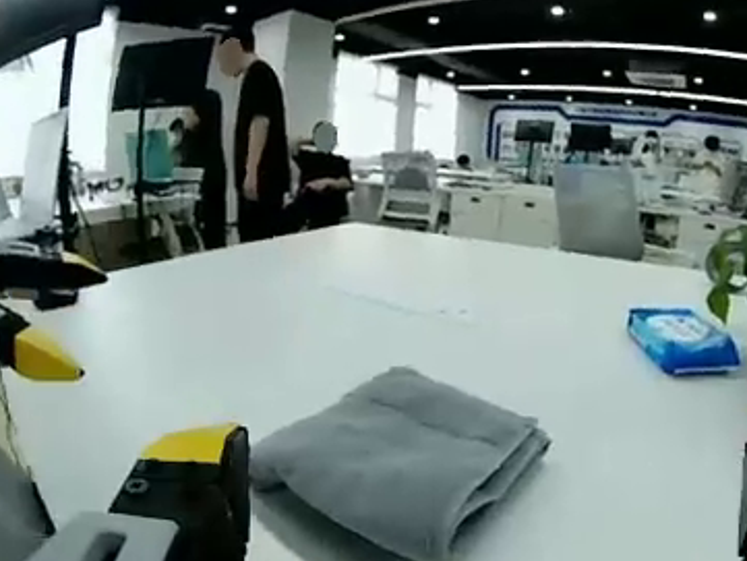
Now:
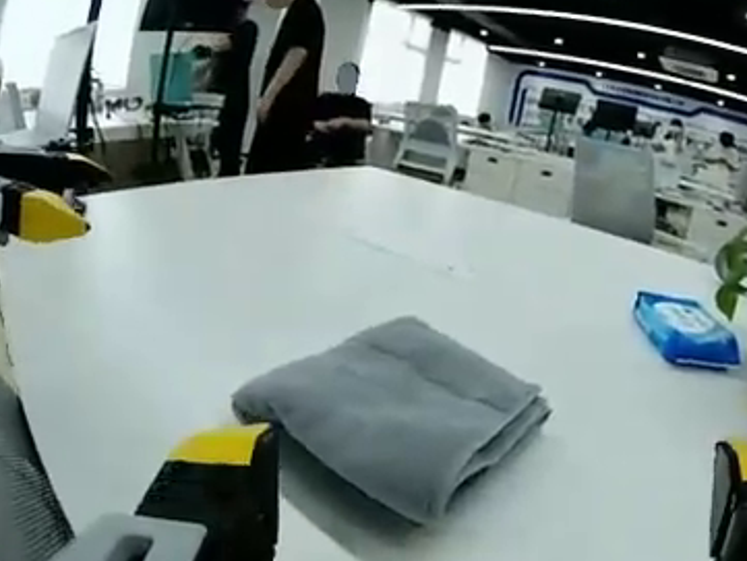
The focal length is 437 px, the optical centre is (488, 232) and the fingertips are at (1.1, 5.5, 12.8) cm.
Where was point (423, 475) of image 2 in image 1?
[424, 518]
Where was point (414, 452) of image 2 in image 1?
[414, 496]
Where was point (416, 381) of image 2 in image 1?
[413, 429]
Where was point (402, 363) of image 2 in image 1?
[398, 413]
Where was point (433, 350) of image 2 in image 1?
[427, 397]
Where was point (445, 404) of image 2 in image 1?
[443, 447]
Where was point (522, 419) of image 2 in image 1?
[521, 452]
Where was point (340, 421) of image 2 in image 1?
[341, 475]
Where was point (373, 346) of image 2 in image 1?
[369, 400]
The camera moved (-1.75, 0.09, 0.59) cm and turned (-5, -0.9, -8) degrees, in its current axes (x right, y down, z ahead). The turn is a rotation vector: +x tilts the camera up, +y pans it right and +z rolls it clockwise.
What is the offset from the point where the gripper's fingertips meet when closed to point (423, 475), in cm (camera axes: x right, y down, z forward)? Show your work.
Match in image 1: (424, 518)
Lens distortion: too large to triangulate
Estimated depth ≈ 21.3 cm
Right of the camera ≈ -3.6 cm
Down from the camera ≈ 13.4 cm
From the fingertips = (right, down, depth) − fingertips = (-3.6, 13.4, 21.3) − (1.1, 5.5, 12.8) = (-4.7, 7.9, 8.5) cm
Would closing now pinch that exact spot? no
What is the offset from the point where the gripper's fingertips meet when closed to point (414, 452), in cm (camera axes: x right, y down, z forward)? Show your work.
Match in image 1: (414, 496)
Lens distortion: too large to triangulate
Estimated depth ≈ 22.6 cm
Right of the camera ≈ -4.2 cm
Down from the camera ≈ 12.6 cm
From the fingertips = (right, down, depth) − fingertips = (-4.2, 12.6, 22.6) − (1.1, 5.5, 12.8) = (-5.3, 7.1, 9.8) cm
Would closing now pinch that exact spot? no
